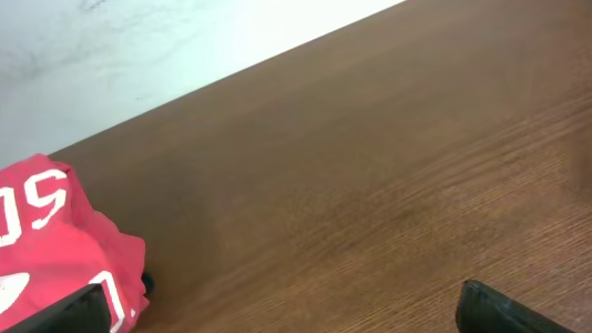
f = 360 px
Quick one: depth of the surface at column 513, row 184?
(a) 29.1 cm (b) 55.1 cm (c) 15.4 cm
(a)
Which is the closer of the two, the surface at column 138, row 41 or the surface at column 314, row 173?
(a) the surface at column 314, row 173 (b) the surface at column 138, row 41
(a)
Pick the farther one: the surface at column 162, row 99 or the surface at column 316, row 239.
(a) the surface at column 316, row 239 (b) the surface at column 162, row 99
(b)
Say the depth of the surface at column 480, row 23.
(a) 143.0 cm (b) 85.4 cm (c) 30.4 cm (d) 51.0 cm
(d)
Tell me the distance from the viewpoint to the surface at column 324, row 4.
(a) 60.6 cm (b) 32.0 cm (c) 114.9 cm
(a)
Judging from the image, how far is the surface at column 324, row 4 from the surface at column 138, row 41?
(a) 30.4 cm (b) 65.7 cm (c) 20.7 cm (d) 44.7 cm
(a)
